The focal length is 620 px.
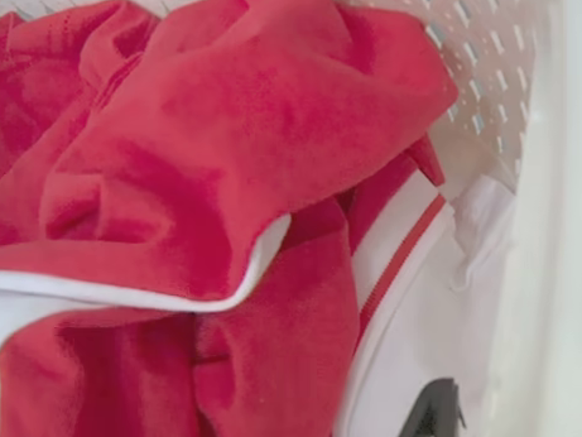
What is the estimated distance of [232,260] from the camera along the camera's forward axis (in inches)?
5.66

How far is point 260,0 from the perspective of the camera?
0.17 metres

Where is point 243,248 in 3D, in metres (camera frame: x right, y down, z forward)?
(-0.010, 0.007, 0.142)

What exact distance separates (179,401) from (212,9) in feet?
0.33

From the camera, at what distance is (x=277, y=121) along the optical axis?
15.0 cm

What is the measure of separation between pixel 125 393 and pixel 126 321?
0.067 feet

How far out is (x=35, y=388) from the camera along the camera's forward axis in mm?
145

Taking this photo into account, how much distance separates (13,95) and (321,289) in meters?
0.14

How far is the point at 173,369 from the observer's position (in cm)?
15.8

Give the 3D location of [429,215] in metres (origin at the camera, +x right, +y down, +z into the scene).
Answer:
(0.041, -0.001, 0.185)

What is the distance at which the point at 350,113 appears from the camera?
0.16 metres

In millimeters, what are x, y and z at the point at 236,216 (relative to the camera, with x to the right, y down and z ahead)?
(-11, 0, 143)

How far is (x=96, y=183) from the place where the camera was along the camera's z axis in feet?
0.50

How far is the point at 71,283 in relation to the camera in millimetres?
141

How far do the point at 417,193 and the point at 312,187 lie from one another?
50 mm

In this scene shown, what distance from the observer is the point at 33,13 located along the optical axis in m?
0.24
